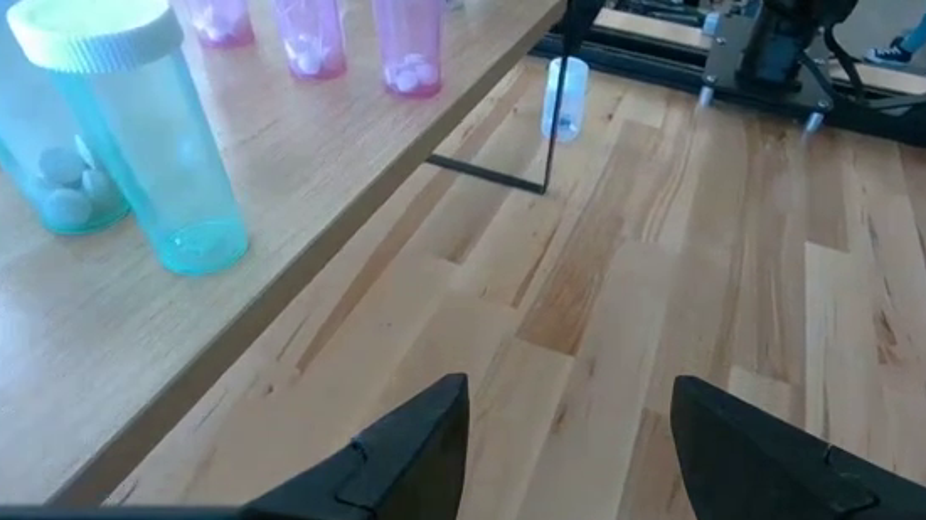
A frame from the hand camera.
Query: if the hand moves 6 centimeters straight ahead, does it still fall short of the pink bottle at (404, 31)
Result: Yes.
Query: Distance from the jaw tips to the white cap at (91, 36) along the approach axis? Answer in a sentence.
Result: Along where the gripper points, the separation between its tips and the white cap at (91, 36) is 0.9 centimeters.
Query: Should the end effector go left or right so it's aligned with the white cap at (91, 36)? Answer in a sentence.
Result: Relative to the end effector, the white cap at (91, 36) falls on the left.
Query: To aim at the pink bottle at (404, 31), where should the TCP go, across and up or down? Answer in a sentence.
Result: The horizontal and vertical correction to target the pink bottle at (404, 31) is 5.6 centimeters left and 8.2 centimeters up.
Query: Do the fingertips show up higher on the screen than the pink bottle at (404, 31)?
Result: No.
